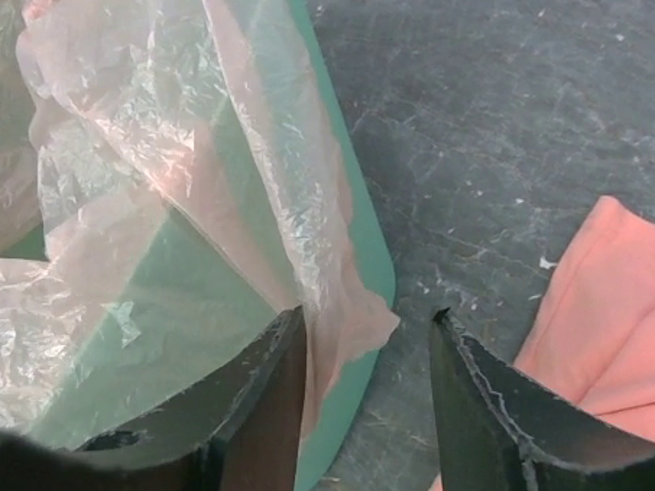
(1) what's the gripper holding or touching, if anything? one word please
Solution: plastic
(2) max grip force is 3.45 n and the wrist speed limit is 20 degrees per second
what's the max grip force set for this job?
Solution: 3.45 n
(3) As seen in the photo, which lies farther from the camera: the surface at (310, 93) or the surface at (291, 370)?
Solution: surface at (310, 93)
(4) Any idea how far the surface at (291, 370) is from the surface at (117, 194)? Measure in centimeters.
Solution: 6.8
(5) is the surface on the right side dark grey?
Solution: yes, it's a dark grey surface.
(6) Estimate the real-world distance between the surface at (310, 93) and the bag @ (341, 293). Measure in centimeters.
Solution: 5.0
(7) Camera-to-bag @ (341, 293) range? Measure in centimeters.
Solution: 15.5
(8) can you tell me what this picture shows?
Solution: a close-up from a gripper's camera shows two dark fingers near a crumpled see-through plastic sheet or bag over something green, with a salmon-coloured cloth on a scuffed dark grey surface.
